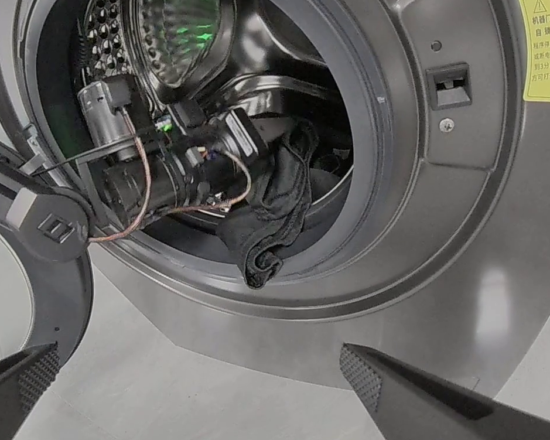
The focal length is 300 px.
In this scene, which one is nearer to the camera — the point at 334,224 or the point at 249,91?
the point at 334,224

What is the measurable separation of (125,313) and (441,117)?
851 millimetres

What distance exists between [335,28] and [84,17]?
0.237m

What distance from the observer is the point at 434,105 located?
5.94 inches

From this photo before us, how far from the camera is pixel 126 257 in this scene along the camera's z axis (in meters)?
0.388

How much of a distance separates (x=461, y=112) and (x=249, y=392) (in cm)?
54.3

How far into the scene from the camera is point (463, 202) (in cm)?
18.5

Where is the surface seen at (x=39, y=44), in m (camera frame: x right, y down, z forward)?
(-0.181, -0.142, 0.169)

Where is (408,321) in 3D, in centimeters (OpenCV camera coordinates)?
(12.9, 9.5, 28.5)

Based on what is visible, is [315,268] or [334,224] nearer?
[334,224]

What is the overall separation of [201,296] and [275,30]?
1.240ft

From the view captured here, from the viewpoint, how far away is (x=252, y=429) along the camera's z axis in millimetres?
471

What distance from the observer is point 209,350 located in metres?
0.553

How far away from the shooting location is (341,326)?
0.326 m

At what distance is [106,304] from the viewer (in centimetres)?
81.3

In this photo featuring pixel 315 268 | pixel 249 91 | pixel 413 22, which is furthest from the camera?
pixel 249 91

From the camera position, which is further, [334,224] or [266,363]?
[266,363]

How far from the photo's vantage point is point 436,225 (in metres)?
0.205

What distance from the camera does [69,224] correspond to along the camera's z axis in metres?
0.193

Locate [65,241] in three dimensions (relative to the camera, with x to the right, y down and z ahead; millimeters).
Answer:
(-156, 19, 194)

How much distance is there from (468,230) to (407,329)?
140 mm

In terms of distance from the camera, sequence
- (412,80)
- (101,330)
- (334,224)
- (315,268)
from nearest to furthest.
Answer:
(412,80)
(334,224)
(315,268)
(101,330)

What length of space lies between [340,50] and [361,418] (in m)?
0.505
